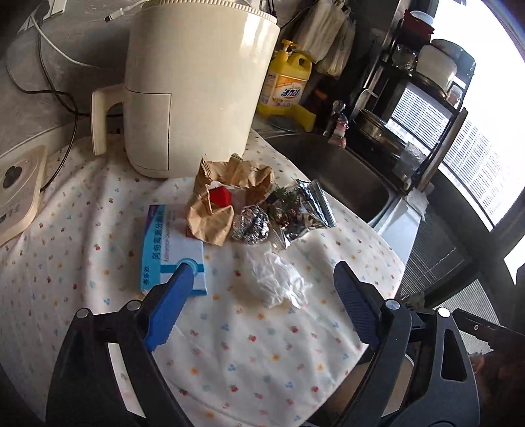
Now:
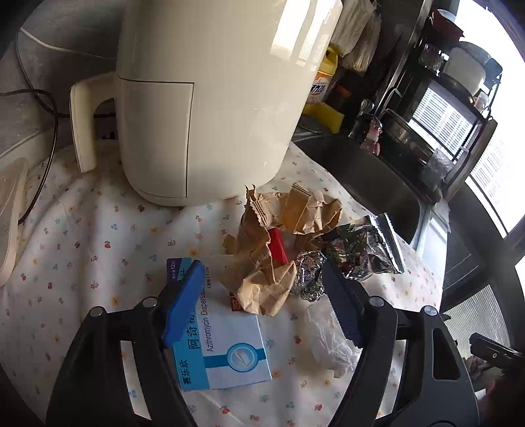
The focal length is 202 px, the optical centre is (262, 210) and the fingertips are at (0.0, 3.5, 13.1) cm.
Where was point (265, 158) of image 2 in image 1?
[226, 143]
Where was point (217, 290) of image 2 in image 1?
[178, 223]
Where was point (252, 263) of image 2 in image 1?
[197, 198]
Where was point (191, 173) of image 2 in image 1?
[171, 153]
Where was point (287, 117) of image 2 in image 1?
[245, 112]
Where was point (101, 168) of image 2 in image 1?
[109, 153]
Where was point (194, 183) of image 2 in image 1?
[174, 160]
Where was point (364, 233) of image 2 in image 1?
[296, 194]
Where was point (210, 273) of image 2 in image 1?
[176, 213]
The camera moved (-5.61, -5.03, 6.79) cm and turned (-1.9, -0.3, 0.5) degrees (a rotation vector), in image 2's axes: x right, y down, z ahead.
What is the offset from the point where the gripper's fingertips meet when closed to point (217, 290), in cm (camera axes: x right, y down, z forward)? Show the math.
Same point in image 1: (178, 223)
Lens distortion: small
Corrected for the turn = (178, 223) rotated by (1.9, 0.3, -0.5) degrees = (179, 217)
Shift in y = 217 − 290 = -73 px
Pixels from centre = 217 − 210 = 7 px
Depth = (focal length × move down − pixels from centre × move ahead) / shift = (202 × (-5.03) − 7 × 6.79) / (-73) = (-1016.06 − 47.53) / (-73) = -1063.59 / (-73) = 14.6 cm
Right of the camera ≈ -3.5 cm
Down from the camera ≈ 6.2 cm
Offset = (right, down, depth) − fingertips = (-3.5, 6.2, 14.6) − (0.0, 3.5, 13.1) = (-3.5, 2.7, 1.5) cm
If I closed now, would that point be between the fingertips? no
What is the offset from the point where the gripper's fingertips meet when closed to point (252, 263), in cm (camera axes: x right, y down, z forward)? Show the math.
Same point in image 1: (197, 198)
Lens distortion: small
Corrected for the turn = (197, 198) rotated by (1.9, 0.3, -0.5) degrees = (198, 192)
Shift in y = 192 − 263 = -71 px
Pixels from centre = 192 − 210 = -18 px
Depth = (focal length × move down − pixels from centre × move ahead) / shift = (202 × (-5.03) − (-18) × 6.79) / (-71) = (-1016.06 − (-122.22)) / (-71) = -893.84 / (-71) = 12.6 cm
Right of the camera = (x − centre x) × depth / focal length = (252 − 262) × 12.6 / 202 = -0.6 cm
Down from the camera = (y − centre y) × depth / focal length = (263 − 210) × 12.6 / 202 = 3.3 cm
Offset = (right, down, depth) − fingertips = (-0.6, 3.3, 12.6) − (0.0, 3.5, 13.1) = (-0.6, -0.2, -0.5) cm
If I closed now, would that point be between the fingertips? yes
